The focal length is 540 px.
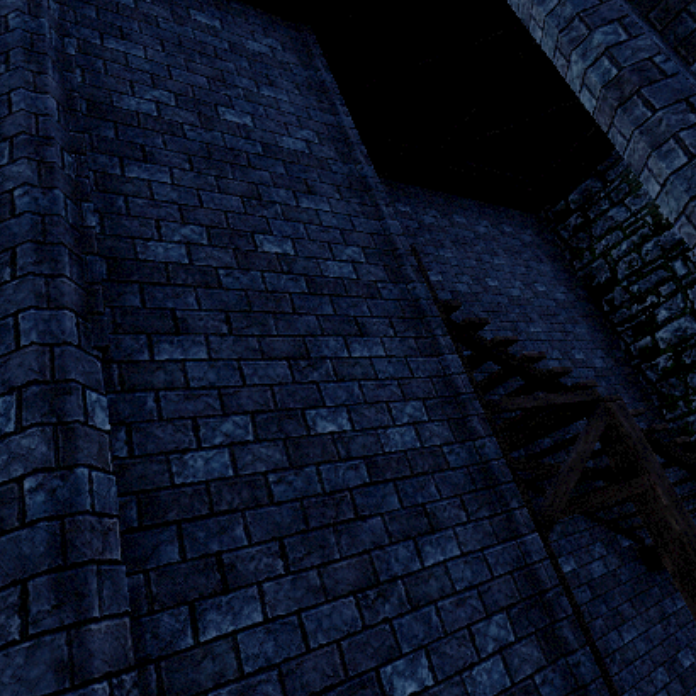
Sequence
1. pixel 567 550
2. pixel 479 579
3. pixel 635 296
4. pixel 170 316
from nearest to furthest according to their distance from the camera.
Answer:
pixel 170 316 < pixel 479 579 < pixel 567 550 < pixel 635 296

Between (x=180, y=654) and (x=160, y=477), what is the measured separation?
0.82 m

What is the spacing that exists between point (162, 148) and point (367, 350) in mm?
2266

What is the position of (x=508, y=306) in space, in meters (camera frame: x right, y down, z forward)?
(2.84, -0.78, 9.81)

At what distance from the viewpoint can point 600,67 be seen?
340 cm

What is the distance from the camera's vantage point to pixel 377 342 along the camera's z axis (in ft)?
14.4

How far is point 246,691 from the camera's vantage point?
2.66 meters

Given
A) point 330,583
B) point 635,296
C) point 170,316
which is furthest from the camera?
point 635,296

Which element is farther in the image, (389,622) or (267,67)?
(267,67)

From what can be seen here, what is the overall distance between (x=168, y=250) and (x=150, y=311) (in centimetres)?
54

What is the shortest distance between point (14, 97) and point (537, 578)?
4572mm

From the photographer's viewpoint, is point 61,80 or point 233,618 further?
point 61,80

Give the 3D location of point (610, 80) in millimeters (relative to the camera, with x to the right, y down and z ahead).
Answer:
(1629, -1678, 3353)

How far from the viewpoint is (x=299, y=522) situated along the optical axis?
3.23 metres

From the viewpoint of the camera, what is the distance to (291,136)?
517 cm

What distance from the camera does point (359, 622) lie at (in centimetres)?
314

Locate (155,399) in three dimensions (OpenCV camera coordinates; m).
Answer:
(-1.11, 0.29, 3.09)

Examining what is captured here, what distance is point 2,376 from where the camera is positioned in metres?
2.28

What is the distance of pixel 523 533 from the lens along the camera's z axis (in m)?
4.14

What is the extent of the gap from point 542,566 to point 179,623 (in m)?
2.64

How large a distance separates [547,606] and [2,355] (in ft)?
12.3

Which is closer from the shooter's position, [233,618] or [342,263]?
[233,618]

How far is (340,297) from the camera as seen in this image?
439 cm
